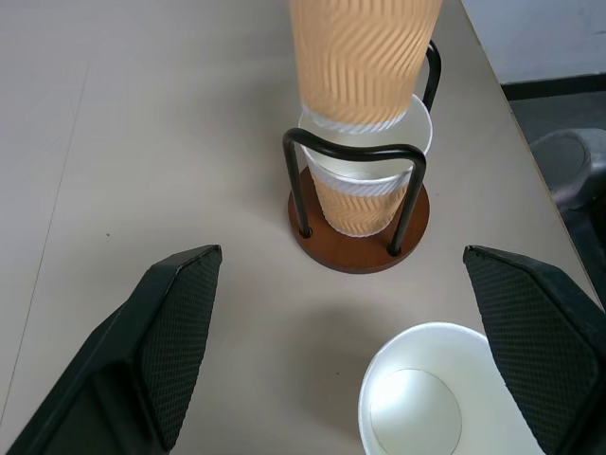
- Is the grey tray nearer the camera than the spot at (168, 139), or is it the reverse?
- I don't see any grey tray in this image.
- Let me know the depth of the spot at (216, 282). Give it in mm.
- About 101mm
- From this vantage point, how far off is the spot at (172, 410)? Give it in mm.
- About 70mm
- Which is closer to where the photo was taken from, the spot at (549, 360) or the seated cup?
- The spot at (549, 360)
